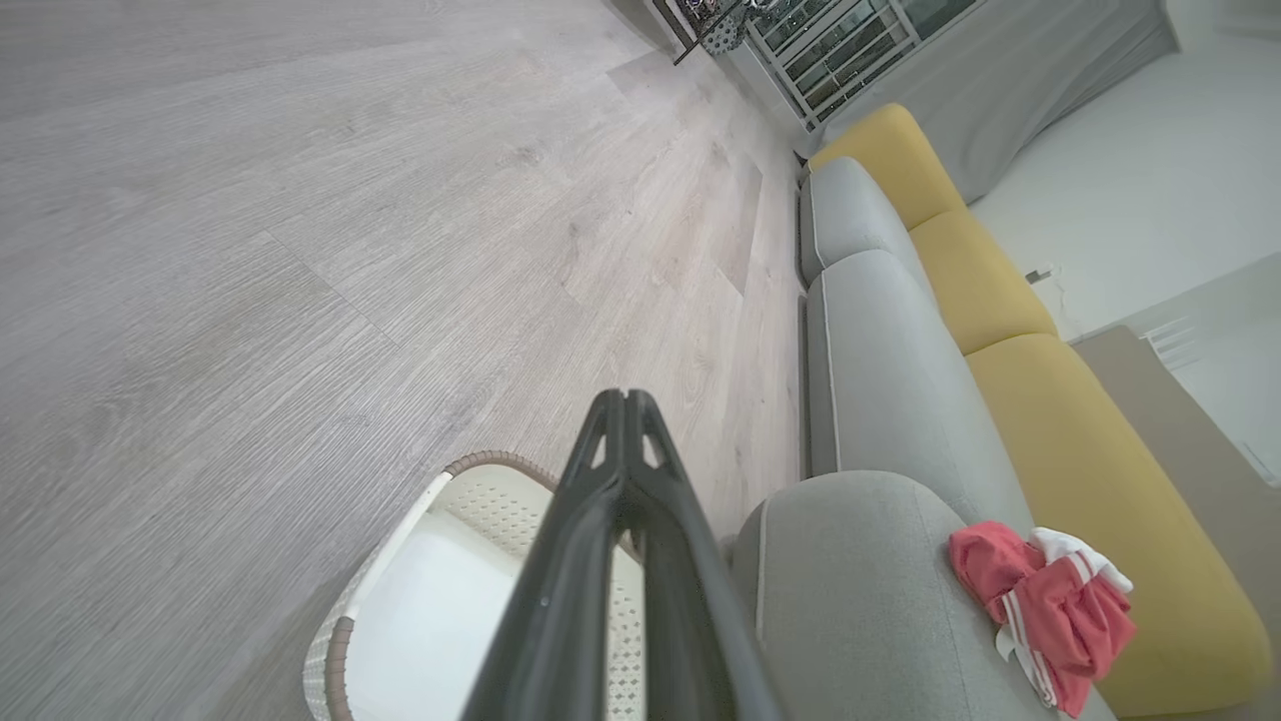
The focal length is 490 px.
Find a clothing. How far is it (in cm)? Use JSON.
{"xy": [1046, 606], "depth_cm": 49.8}
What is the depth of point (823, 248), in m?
1.983
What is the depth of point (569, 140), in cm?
113.9
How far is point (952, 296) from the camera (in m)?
2.210
